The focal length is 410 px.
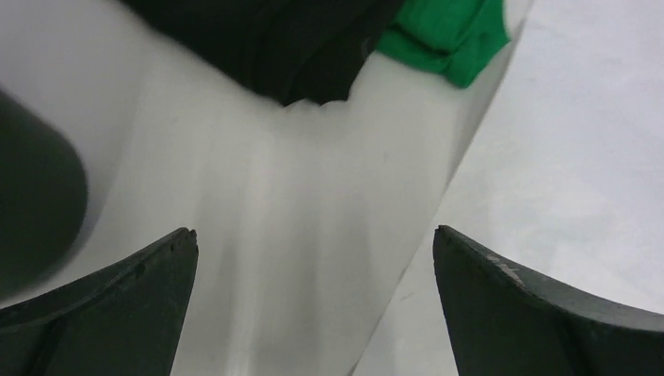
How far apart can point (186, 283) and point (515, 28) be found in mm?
247

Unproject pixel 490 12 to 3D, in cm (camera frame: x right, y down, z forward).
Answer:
(9.7, -10.7, 25.0)

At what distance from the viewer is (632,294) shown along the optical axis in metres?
0.202

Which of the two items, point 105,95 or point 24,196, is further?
point 105,95

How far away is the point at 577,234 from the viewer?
8.30 inches

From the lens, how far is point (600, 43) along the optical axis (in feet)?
0.858

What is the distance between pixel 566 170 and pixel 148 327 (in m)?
0.217

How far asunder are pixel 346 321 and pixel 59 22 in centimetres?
23.4

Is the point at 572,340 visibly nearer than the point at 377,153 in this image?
Yes

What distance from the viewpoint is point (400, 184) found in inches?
8.47

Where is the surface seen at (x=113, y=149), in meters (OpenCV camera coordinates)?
(-0.114, -0.020, 0.207)

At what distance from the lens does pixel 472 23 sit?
23.7 cm

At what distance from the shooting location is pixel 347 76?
0.668 ft

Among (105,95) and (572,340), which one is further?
(105,95)

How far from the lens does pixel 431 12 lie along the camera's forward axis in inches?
9.01

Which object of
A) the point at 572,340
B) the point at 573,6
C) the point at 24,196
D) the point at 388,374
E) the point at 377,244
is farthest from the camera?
the point at 573,6

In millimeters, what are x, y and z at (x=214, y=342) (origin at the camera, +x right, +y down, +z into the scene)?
(-53, 69, 179)

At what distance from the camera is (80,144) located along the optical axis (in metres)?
0.206

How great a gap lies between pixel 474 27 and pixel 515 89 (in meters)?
0.044

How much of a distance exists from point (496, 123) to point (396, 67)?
0.215ft

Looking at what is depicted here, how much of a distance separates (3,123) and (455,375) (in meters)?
0.210

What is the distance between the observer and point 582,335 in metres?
0.066

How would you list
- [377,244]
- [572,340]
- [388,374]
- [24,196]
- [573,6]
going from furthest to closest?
1. [573,6]
2. [377,244]
3. [388,374]
4. [24,196]
5. [572,340]
